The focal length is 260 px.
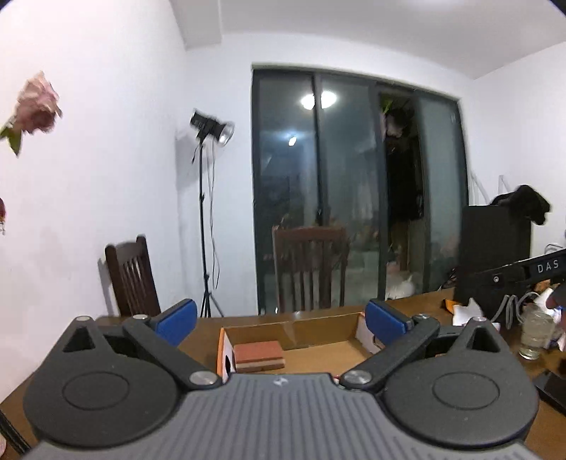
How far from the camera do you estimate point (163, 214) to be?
5.132 feet

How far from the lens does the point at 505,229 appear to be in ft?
1.644

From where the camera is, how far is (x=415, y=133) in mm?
2331

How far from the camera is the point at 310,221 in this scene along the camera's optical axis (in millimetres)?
2257

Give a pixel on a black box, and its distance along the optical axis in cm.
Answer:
[494,255], 55.1 cm

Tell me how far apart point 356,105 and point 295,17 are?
1.003 m

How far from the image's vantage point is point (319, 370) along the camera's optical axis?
47.2 cm

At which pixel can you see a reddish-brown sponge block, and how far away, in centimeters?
(259, 356), 48.8 centimeters

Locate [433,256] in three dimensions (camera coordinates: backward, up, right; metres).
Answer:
(-2.419, -0.195, 1.576)

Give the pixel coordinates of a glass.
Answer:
(534, 331)

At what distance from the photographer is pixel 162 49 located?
4.102 feet

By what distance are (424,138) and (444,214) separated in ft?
2.663

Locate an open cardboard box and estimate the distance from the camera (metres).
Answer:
[318, 331], 0.580 metres

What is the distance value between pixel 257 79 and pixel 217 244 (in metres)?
1.480

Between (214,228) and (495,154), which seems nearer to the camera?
(214,228)

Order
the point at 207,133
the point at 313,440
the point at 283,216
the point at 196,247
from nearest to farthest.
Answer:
the point at 313,440 < the point at 207,133 < the point at 196,247 < the point at 283,216

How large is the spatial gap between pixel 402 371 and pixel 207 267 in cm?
202.9

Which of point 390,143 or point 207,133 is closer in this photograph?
point 207,133

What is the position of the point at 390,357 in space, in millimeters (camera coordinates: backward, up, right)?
(-68, -36, 32)

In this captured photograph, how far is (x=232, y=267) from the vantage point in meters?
2.038

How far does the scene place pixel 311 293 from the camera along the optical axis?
150.2cm
